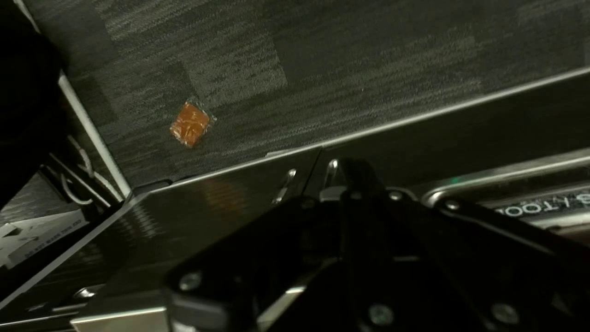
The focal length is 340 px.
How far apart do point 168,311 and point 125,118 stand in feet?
4.377

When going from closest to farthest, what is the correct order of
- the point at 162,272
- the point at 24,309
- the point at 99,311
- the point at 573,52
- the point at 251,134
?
the point at 99,311 → the point at 162,272 → the point at 24,309 → the point at 573,52 → the point at 251,134

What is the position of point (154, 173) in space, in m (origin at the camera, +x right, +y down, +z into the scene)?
(-0.556, 0.023, 1.326)

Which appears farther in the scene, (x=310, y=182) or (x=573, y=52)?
(x=573, y=52)

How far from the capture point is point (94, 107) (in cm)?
125.7

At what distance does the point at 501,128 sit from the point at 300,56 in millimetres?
600

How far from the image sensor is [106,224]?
946mm

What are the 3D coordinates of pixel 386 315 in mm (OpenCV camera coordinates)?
(18, 29, 67)

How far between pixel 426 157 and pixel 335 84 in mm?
486

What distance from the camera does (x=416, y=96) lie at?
100.3 cm

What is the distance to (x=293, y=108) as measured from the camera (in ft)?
3.603

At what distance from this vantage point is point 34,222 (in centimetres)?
157.0

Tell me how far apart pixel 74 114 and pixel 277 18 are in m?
0.861

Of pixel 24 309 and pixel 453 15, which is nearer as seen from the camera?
pixel 24 309

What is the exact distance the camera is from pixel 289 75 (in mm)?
1058

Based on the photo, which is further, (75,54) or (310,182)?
(75,54)

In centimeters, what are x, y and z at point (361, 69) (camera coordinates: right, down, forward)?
(19.2, -29.1, 100.5)

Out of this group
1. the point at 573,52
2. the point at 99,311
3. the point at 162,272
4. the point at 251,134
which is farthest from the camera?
the point at 251,134

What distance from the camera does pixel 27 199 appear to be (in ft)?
5.127

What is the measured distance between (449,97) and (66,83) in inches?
51.30

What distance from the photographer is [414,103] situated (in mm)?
1011

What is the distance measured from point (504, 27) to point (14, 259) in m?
1.761

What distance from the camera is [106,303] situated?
19.84 inches
